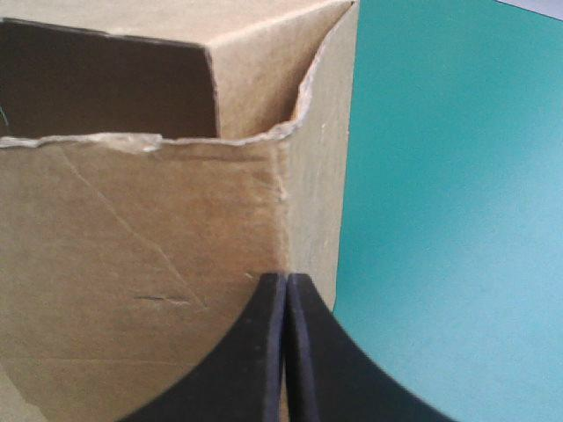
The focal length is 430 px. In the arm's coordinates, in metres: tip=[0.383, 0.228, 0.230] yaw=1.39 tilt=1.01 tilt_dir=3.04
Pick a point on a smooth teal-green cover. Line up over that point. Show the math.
Smooth teal-green cover: at (450, 298)
Where the gripper would land: (285, 304)
Error right in the picture ≈ 0.085 m
Error up in the picture ≈ 0.061 m
Picture right, in the arm's axes = (cos(yaw), sin(yaw)) = (cos(1.39), sin(1.39)) = (0.180, 0.984)
Picture up, in the arm's axes = (-sin(yaw), cos(yaw)) = (-0.984, 0.180)
Move = error right × picture right + error up × picture up = 0.085 × (0.180, 0.984) + 0.061 × (-0.984, 0.180) = (-0.045, 0.095) m
New position = tip + move = (0.383, 0.228) + (-0.045, 0.095) = (0.338, 0.323) m
Distance to move = √((-0.045)² + 0.095²) = 0.105 m
Already lined up (within 0.02 m)? 0.105 ≥ 0.02, so no
